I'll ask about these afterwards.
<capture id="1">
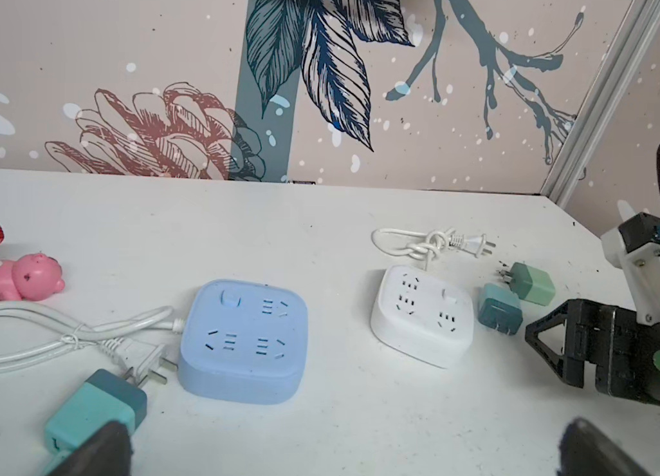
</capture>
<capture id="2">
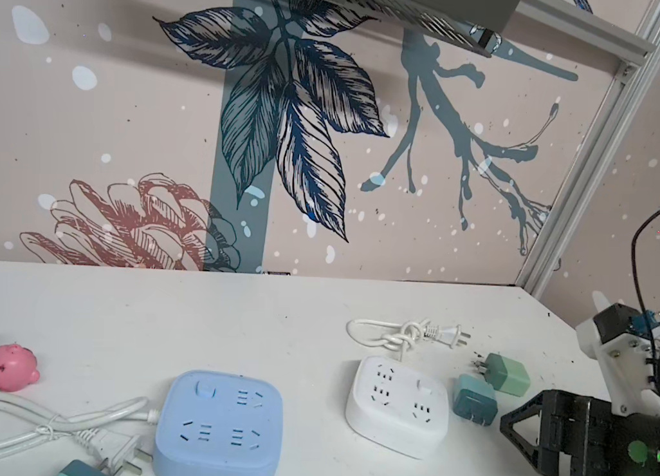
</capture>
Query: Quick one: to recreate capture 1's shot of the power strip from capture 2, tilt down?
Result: yes
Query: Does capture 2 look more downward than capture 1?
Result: no
